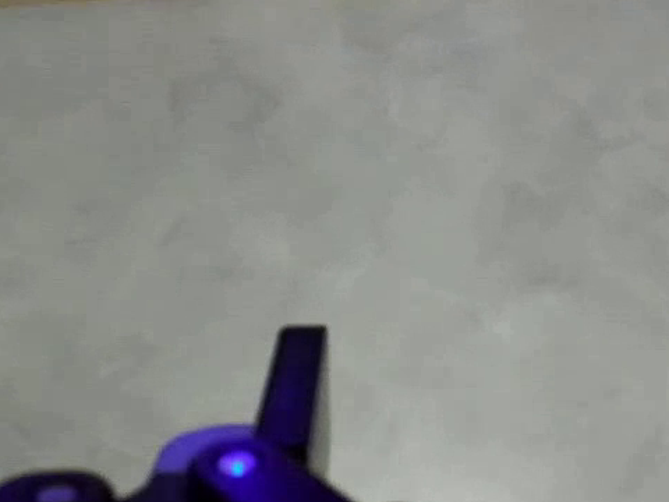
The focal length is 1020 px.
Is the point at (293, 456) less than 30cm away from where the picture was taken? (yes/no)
yes

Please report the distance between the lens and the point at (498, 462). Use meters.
0.447m

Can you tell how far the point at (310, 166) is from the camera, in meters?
0.435m

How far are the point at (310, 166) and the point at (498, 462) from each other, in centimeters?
15.3cm

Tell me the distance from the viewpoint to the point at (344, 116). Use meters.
0.438m

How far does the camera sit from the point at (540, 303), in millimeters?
451mm

